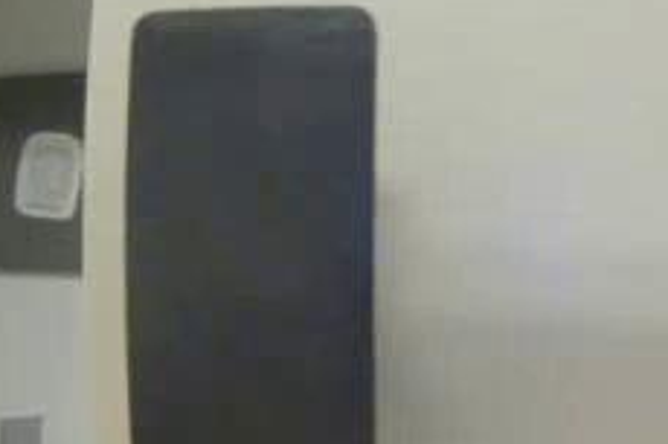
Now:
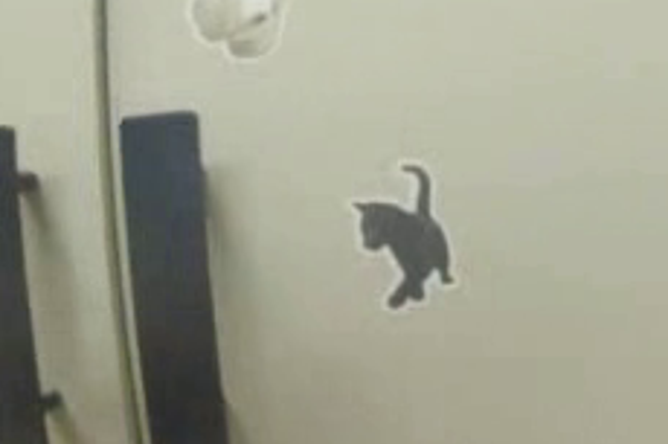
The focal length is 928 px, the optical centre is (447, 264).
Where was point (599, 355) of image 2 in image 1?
out of view
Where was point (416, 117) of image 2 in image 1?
out of view
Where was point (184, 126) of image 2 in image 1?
[329, 42]
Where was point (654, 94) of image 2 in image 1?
out of view
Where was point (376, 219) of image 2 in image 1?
out of view
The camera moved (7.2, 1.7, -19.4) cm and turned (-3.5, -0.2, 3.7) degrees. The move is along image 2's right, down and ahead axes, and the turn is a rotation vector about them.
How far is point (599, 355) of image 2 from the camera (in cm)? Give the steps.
Match in image 1: out of view, so can't triangulate
Depth ≈ 33.3 cm
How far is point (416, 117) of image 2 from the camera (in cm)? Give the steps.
Match in image 1: out of view, so can't triangulate
Depth ≈ 32.7 cm
